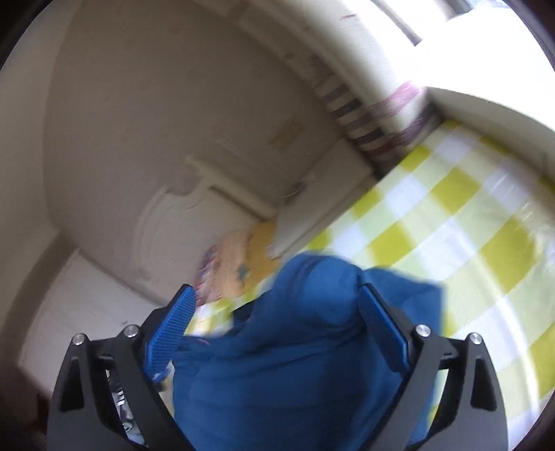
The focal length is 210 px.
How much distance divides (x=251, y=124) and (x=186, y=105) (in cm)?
35.5

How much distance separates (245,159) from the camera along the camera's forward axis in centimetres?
105.1

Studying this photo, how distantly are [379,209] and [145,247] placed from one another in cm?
165.4

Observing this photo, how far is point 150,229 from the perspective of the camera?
4.350ft

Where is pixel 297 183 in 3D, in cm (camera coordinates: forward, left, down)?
(104.1, -10.6, -21.6)

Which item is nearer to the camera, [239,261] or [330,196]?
[330,196]

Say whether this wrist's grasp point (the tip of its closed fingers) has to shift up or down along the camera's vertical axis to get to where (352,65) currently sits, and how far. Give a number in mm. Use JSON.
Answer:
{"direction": "up", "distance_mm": 267}

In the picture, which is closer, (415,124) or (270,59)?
(415,124)

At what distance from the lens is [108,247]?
1508 millimetres

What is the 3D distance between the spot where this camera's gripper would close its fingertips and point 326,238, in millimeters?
249

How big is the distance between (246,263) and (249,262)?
3.8 centimetres

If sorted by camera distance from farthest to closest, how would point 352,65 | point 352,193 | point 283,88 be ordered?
1. point 283,88
2. point 352,193
3. point 352,65

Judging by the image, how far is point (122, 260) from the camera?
1.585 metres

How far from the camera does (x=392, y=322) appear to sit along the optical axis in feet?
0.237

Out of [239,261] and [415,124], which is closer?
[415,124]

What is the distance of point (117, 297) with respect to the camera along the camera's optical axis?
1875 mm

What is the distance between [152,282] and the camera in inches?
66.68

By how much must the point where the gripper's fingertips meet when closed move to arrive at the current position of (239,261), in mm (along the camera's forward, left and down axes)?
(992, 197, 143)

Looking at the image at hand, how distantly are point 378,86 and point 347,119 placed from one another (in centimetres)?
41.7

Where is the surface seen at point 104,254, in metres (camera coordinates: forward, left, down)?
(1.572, 1.670, 0.267)

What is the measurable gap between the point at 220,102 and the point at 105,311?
2.387 m

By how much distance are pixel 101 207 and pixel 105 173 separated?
33.8cm

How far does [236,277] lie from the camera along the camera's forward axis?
3.380 ft

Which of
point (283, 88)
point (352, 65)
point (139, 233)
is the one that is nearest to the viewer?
point (352, 65)

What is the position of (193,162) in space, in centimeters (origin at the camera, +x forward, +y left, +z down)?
(104.3, 44.4, -34.4)

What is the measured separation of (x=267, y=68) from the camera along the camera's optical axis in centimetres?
77.2

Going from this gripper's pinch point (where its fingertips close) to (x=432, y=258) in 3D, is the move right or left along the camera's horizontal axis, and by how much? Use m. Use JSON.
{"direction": "right", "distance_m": 0.165}
